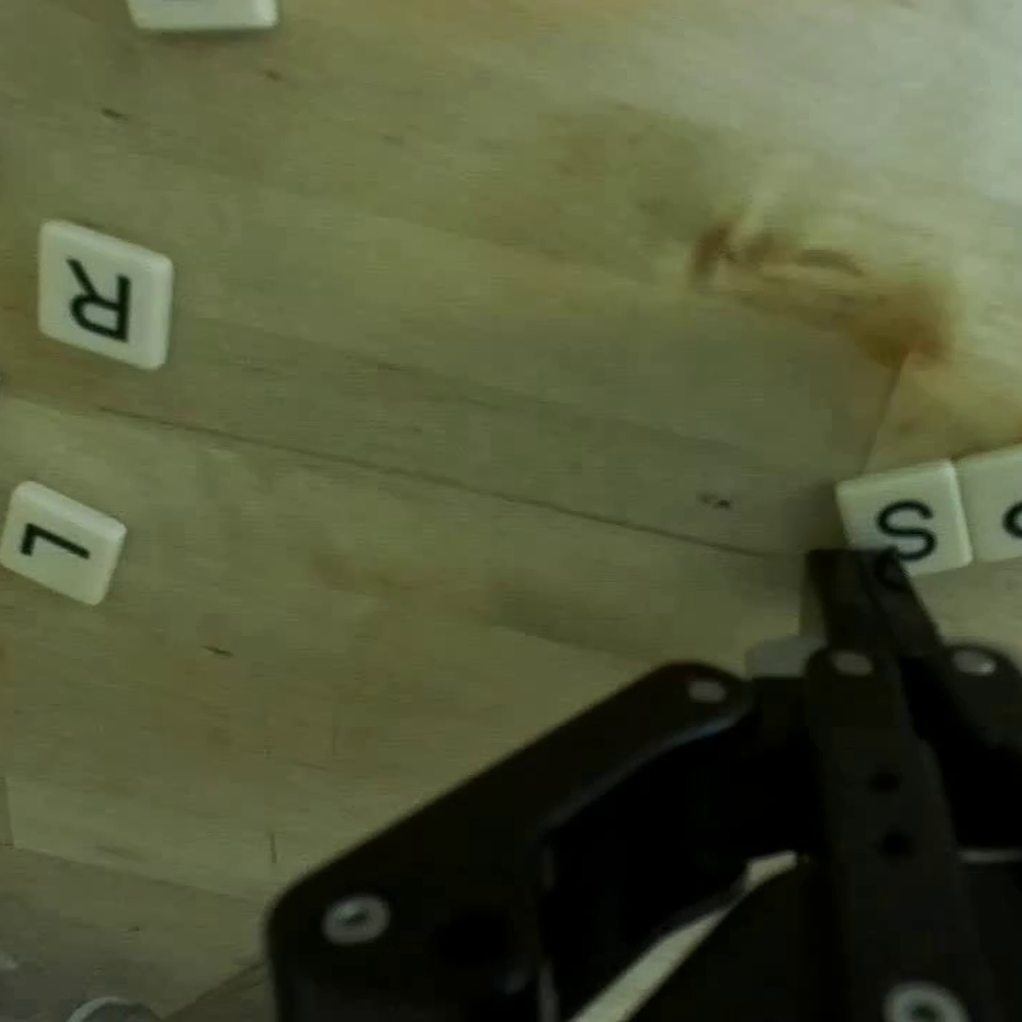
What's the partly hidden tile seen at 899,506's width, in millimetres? Roughly 19 millimetres.
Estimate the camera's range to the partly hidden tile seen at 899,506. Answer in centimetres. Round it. It's 17 centimetres away.
